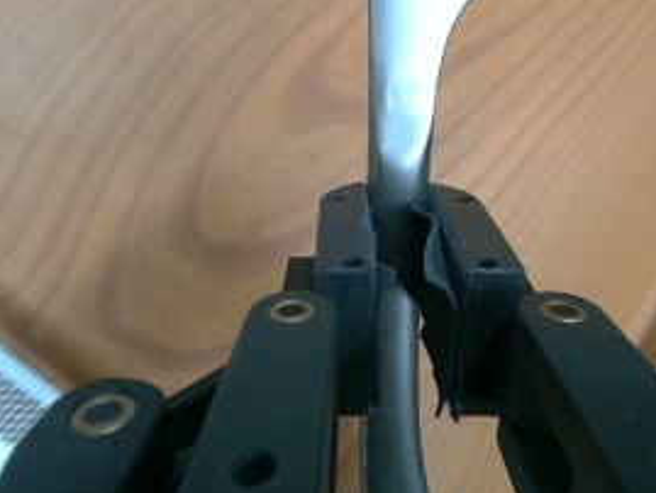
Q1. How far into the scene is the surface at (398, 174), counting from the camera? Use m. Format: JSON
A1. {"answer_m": 0.097}

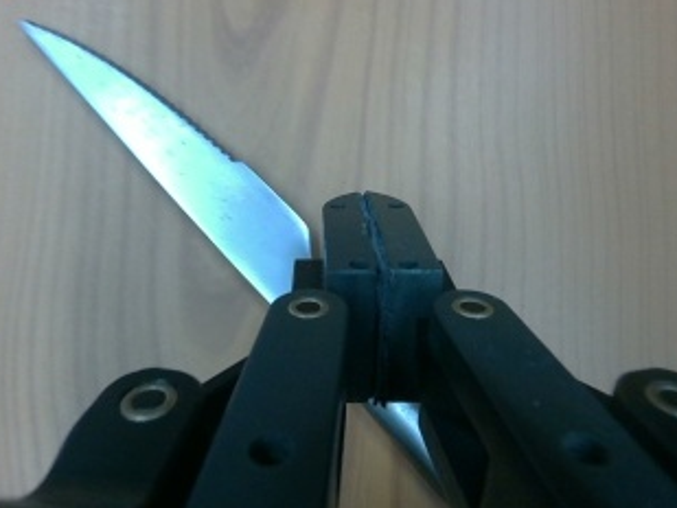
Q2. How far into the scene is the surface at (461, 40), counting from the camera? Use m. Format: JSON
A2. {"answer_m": 0.131}

